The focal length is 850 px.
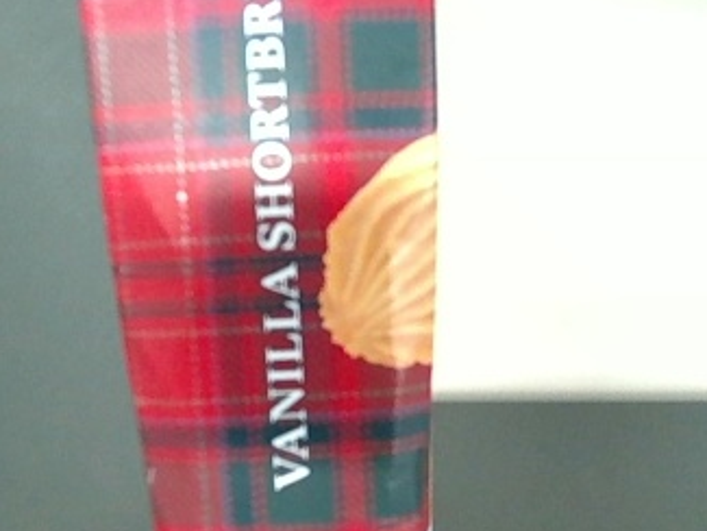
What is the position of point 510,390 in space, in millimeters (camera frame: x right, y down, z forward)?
(87, 70, 462)

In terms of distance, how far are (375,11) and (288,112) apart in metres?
0.015

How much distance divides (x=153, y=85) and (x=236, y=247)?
2.0cm

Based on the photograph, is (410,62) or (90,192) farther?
(90,192)

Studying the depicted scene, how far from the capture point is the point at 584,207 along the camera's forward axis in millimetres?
450

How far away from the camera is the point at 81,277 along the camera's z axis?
43.3cm

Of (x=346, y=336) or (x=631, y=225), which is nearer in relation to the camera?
(x=346, y=336)

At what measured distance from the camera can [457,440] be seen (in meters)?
0.465

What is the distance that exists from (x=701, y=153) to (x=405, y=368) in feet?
1.314

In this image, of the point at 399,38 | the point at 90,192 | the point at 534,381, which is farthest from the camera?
the point at 534,381

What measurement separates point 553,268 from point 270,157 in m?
0.375

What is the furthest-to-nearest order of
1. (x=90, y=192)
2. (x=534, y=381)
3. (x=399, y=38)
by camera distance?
(x=534, y=381) → (x=90, y=192) → (x=399, y=38)

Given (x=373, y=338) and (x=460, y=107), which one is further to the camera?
(x=460, y=107)

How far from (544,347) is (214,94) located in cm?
38.8

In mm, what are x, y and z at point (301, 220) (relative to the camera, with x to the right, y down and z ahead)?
(-6, -5, 99)

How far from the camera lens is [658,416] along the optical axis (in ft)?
1.550

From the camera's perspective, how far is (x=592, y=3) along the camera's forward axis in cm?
43.5

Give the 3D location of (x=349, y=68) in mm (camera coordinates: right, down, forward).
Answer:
(0, -22, 97)

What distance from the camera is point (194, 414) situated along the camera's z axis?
3.98 inches

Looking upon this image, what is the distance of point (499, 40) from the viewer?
43.4 cm

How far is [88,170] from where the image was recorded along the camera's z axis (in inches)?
16.77

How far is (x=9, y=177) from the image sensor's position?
1.388ft

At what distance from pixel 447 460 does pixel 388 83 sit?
0.394 m
